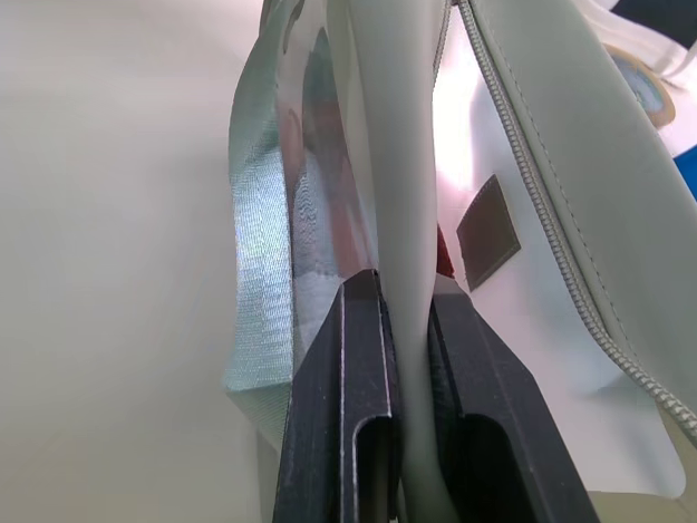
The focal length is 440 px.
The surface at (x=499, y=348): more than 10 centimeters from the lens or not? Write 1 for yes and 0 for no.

0

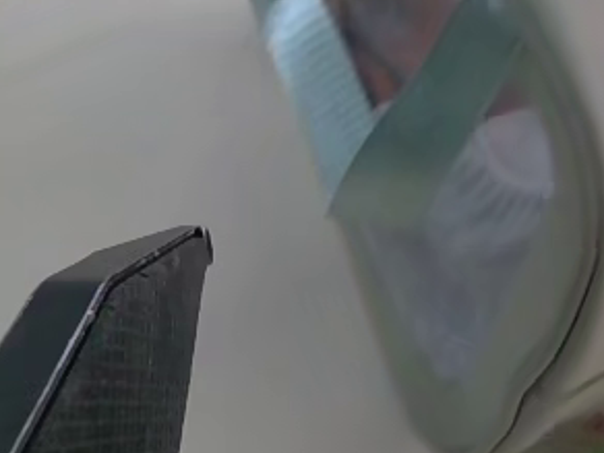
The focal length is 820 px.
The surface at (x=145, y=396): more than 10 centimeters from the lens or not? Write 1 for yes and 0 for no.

0

